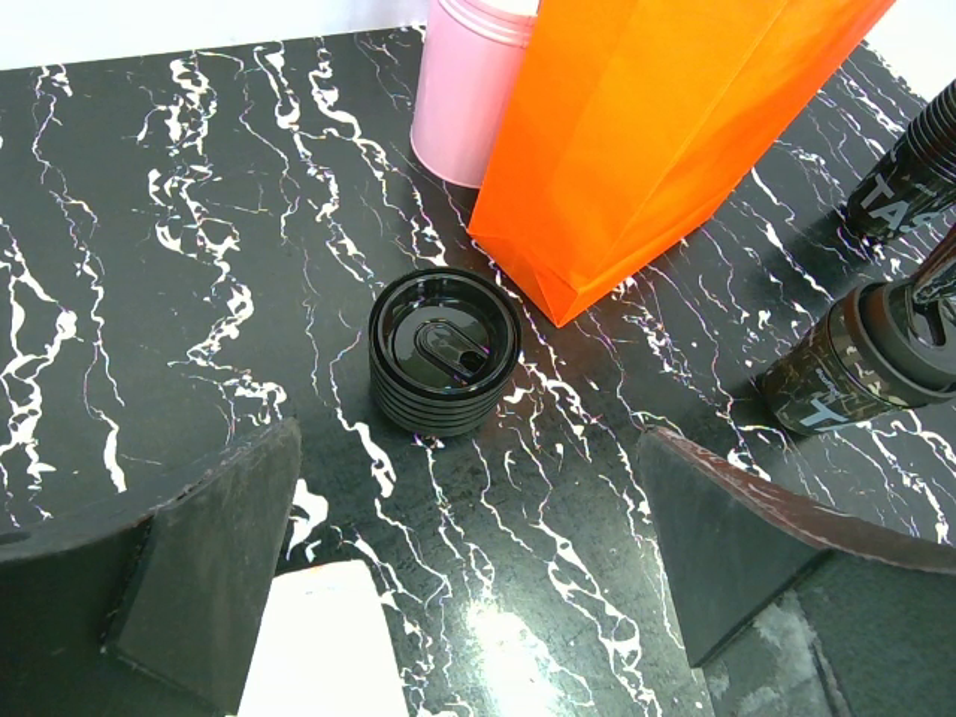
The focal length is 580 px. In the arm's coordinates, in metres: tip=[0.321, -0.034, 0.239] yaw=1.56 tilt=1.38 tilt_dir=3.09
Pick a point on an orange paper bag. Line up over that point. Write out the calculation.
Orange paper bag: pixel (649, 103)
Where the gripper would land: (399, 579)
Gap right in the picture ≈ 0.093 m
Gap up in the picture ≈ 0.198 m
Picture right, in the arm's axes = (cos(yaw), sin(yaw)) = (cos(1.56), sin(1.56)) = (0.011, 1.000)
Picture up, in the arm's axes = (-sin(yaw), cos(yaw)) = (-1.000, 0.011)
Move = gap right * picture right + gap up * picture up = 0.093 * (0.011, 1.000) + 0.198 * (-1.000, 0.011) = (-0.197, 0.095) m
Goal = tip + move = (0.321, -0.034) + (-0.197, 0.095) = (0.124, 0.061) m
Distance to move = sqrt((-0.197)^2 + 0.095^2) = 0.219 m
Lined up to begin with (within 0.02 m)? 0.219 >= 0.02, so no
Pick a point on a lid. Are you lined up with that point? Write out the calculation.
Lid: pixel (442, 327)
Where the gripper would land: (399, 579)
Gap right in the picture ≈ 0.011 m
Gap up in the picture ≈ 0.136 m
Picture right, in the arm's axes = (cos(yaw), sin(yaw)) = (cos(1.56), sin(1.56)) = (0.011, 1.000)
Picture up, in the arm's axes = (-sin(yaw), cos(yaw)) = (-1.000, 0.011)
Move = gap right * picture right + gap up * picture up = 0.011 * (0.011, 1.000) + 0.136 * (-1.000, 0.011) = (-0.136, 0.012) m
Goal = tip + move = (0.321, -0.034) + (-0.136, 0.012) = (0.185, -0.022) m
Distance to move = sqrt((-0.136)^2 + 0.012^2) = 0.137 m
Lined up (within 0.02 m)? 0.137 >= 0.02, so no
